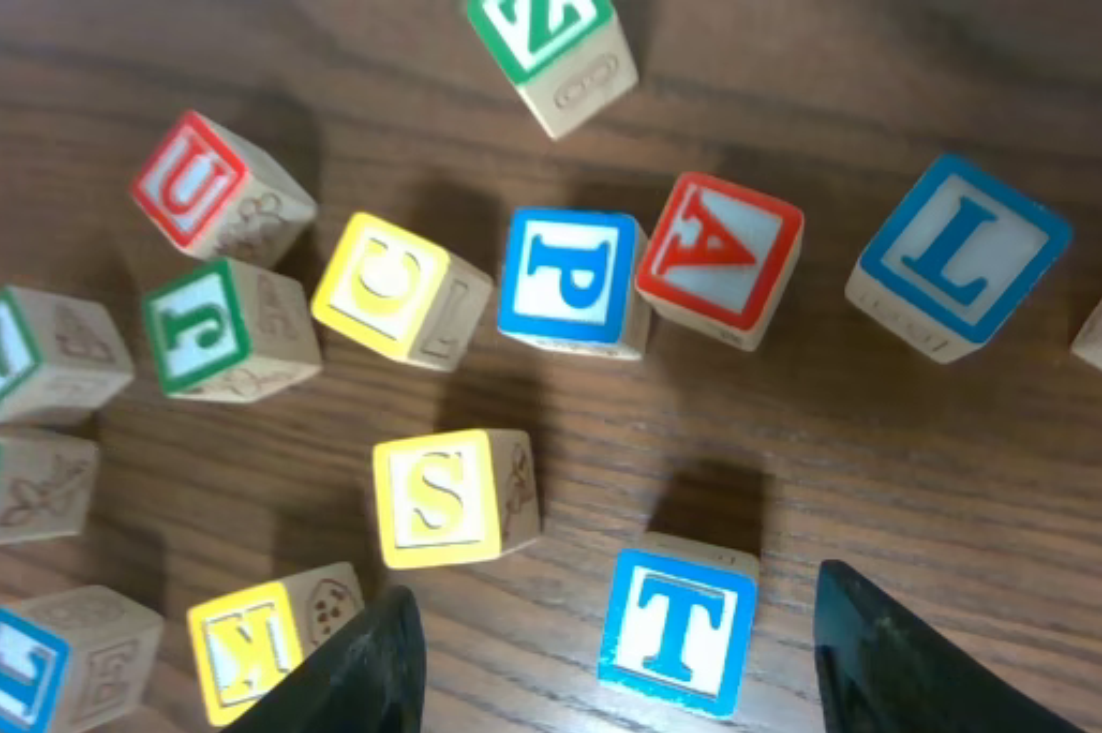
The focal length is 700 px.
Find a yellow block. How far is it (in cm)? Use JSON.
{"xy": [436, 470], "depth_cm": 16.3}
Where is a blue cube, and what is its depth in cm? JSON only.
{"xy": [970, 245], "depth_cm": 14.0}
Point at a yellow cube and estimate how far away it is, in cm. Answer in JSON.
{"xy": [401, 296], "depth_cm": 17.0}
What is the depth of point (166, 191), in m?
0.19
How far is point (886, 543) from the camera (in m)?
0.17
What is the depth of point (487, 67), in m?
0.20
